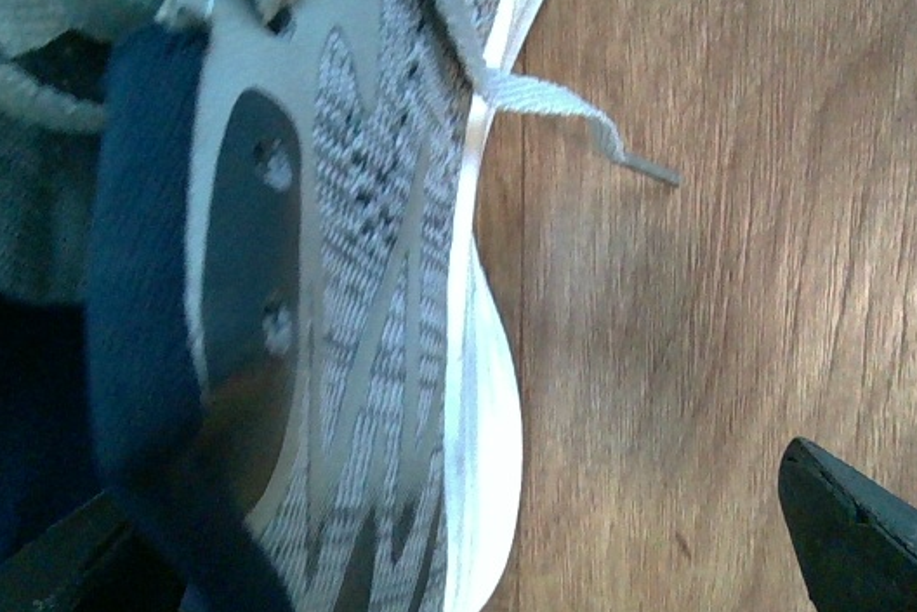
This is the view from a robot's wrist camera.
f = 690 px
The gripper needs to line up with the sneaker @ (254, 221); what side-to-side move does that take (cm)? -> 2.3 left
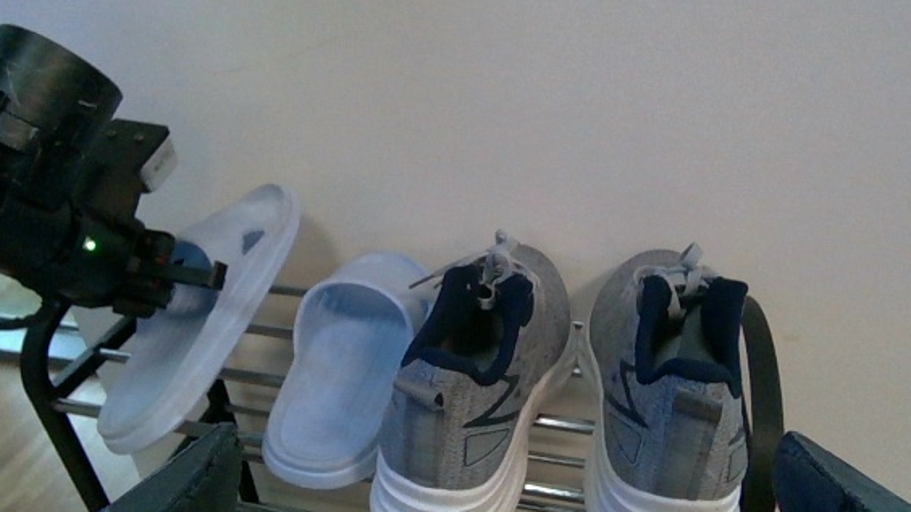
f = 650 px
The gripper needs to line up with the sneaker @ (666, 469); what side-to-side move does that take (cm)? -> 9.2 right
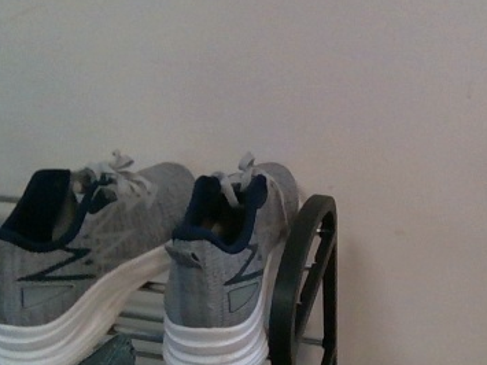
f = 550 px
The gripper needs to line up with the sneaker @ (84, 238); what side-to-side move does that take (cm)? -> 17.7 left
